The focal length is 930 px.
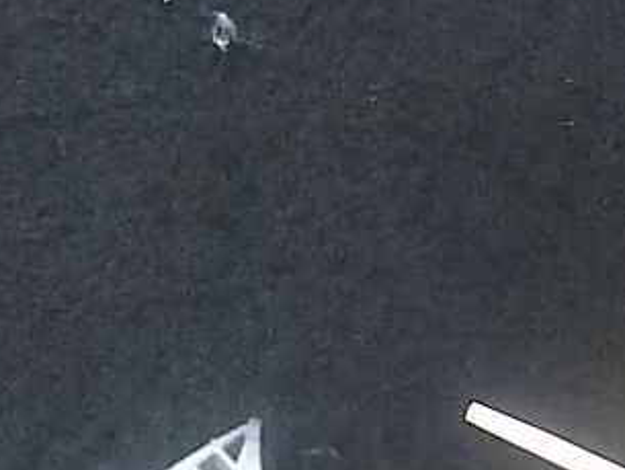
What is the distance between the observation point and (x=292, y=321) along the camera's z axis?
20.6 centimetres

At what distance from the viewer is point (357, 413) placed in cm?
20.0

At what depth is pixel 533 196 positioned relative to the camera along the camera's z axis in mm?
227

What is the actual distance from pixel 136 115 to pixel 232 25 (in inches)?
1.34

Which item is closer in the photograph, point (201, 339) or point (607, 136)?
point (201, 339)

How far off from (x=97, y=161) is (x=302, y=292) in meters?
0.06

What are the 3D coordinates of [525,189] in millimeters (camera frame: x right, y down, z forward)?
(52, -11, 227)

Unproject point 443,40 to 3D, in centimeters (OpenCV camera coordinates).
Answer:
(3.4, -4.9, 24.1)

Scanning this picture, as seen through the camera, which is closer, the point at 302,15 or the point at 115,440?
the point at 115,440

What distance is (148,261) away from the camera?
0.21 meters

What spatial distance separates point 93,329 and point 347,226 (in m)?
0.06

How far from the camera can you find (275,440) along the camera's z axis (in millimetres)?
195

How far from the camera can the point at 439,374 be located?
0.21 metres

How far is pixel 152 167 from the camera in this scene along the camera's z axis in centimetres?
21.7

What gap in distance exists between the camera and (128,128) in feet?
0.72

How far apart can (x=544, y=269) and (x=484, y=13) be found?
7.1 centimetres

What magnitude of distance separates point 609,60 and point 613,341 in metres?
0.08

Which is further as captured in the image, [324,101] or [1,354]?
[324,101]

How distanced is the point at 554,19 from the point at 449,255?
7.6 cm

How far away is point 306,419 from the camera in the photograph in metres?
0.20

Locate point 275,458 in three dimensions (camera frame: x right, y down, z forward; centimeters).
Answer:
(-0.8, 4.7, 19.4)
